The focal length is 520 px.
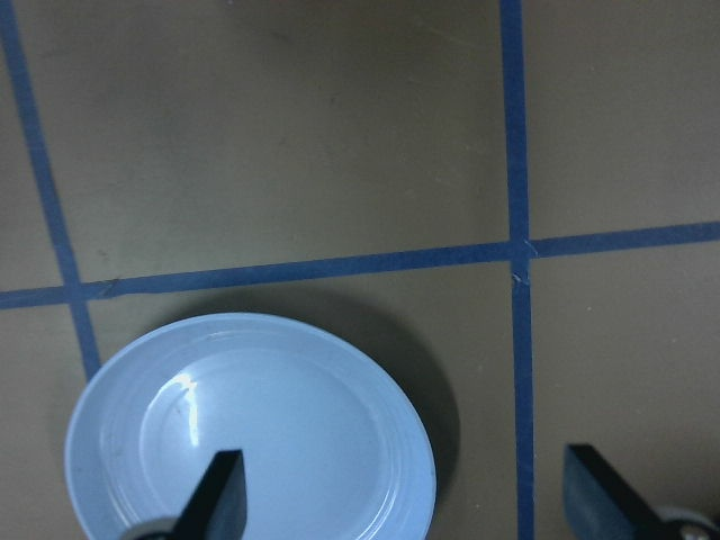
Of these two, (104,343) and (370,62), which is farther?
(104,343)

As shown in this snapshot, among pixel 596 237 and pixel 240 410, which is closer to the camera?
pixel 596 237

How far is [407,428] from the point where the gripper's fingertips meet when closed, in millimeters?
126

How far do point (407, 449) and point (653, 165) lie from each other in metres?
0.195

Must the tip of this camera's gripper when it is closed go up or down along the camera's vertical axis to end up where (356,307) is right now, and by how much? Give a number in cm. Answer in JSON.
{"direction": "up", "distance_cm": 3.8}

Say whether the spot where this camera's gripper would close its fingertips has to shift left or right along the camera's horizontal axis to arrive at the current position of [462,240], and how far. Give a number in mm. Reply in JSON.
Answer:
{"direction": "right", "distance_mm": 39}

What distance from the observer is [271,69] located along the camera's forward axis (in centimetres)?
25.0

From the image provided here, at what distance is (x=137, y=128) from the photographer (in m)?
0.259

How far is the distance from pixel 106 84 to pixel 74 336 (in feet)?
0.450

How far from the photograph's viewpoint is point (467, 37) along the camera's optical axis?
244mm

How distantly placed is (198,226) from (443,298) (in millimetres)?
134

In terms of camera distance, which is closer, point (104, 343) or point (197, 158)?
point (197, 158)

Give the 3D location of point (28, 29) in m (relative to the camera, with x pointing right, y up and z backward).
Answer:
(-0.163, 0.114, -0.248)

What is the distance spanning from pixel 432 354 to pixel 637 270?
115 millimetres

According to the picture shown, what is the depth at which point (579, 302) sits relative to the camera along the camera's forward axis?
10.82 inches

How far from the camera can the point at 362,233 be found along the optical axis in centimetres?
26.9

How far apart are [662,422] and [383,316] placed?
16.9 cm

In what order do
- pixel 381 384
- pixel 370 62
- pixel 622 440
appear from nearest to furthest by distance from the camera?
pixel 370 62, pixel 381 384, pixel 622 440

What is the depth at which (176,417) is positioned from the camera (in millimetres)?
297

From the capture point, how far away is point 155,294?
28.1 centimetres

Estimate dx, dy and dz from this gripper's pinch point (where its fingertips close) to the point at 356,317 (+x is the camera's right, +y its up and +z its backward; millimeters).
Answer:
(-17, 32, -121)

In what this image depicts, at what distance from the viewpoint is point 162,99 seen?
0.835 ft

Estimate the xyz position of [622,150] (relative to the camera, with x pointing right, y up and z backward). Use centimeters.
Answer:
(12.6, 5.7, -25.5)

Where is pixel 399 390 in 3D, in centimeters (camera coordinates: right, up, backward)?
(1.7, -6.3, -26.4)

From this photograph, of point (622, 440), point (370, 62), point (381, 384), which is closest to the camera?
point (370, 62)

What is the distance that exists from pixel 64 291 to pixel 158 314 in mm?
52

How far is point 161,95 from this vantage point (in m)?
0.254
